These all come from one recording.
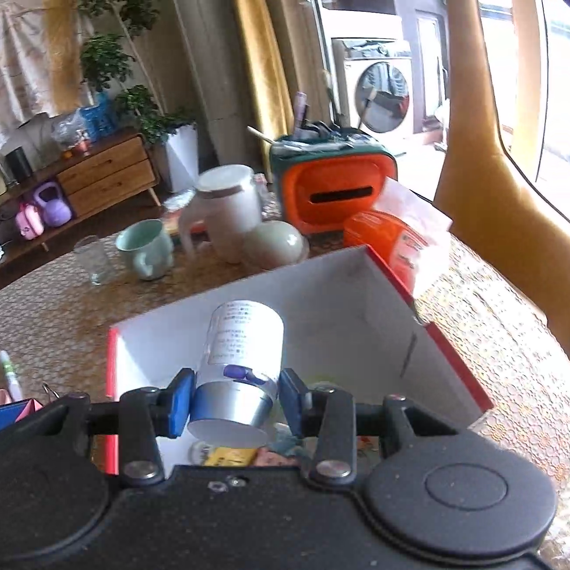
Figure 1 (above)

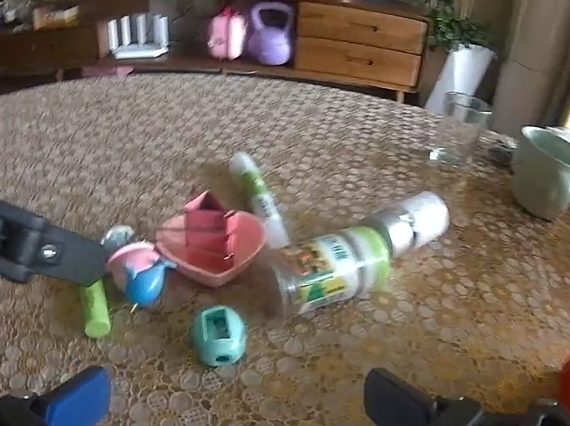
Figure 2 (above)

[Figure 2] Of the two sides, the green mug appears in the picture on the right.
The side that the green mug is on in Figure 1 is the left.
